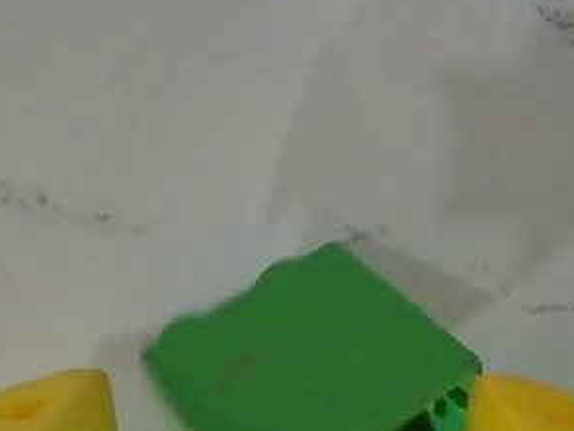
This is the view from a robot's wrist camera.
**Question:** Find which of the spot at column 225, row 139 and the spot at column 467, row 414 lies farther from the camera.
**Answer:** the spot at column 225, row 139

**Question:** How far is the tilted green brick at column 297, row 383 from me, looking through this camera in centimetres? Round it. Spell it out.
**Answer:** nine centimetres

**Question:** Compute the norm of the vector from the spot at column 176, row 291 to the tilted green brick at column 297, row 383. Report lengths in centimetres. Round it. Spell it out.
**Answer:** three centimetres

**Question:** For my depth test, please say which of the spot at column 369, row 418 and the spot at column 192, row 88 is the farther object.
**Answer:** the spot at column 192, row 88

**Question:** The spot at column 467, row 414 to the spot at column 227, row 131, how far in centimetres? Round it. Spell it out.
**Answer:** five centimetres

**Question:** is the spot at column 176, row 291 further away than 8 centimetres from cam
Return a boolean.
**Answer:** true

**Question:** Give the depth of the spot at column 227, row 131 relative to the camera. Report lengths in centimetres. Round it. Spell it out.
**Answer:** eleven centimetres

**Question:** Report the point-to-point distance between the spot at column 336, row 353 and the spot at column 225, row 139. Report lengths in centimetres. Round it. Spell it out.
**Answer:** four centimetres

